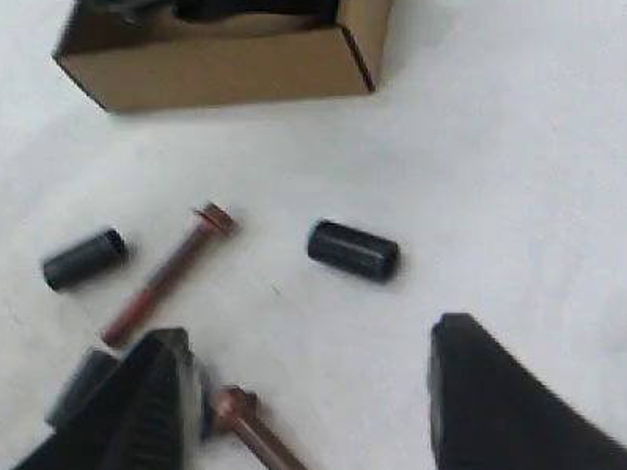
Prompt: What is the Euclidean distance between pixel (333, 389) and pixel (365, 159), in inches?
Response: 4.2 in

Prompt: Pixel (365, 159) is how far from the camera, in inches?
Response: 14.0 in

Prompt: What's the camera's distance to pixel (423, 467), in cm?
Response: 28.1 cm

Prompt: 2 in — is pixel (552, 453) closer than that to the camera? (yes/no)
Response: No

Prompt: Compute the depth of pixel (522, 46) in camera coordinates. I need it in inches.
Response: 13.6 in

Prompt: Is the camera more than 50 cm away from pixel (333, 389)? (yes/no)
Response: No

